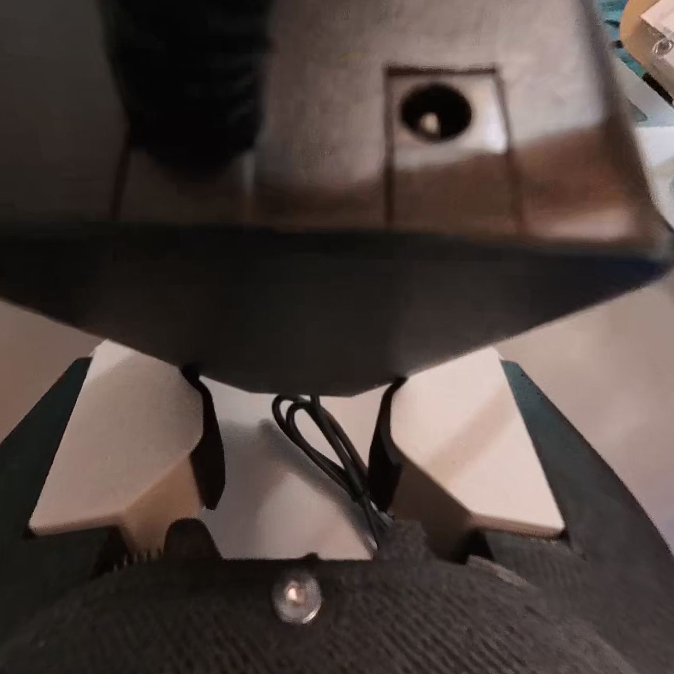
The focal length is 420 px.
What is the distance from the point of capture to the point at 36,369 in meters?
0.212

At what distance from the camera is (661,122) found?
0.527m

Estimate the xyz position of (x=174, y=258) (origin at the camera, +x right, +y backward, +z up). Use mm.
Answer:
(-16, -39, 8)

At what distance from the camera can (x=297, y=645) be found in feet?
0.160

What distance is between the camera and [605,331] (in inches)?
13.57

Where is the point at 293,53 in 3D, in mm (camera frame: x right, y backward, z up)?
(-4, -34, 25)

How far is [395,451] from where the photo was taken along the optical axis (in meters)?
0.074

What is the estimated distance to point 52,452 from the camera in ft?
0.222

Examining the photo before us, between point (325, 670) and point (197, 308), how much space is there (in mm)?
42

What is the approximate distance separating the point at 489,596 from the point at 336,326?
0.120 ft

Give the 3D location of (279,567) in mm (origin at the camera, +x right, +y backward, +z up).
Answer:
(-8, -55, -28)

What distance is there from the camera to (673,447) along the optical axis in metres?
0.313

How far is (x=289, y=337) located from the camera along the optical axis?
6.5 centimetres

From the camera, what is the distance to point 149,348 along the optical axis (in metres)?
0.071
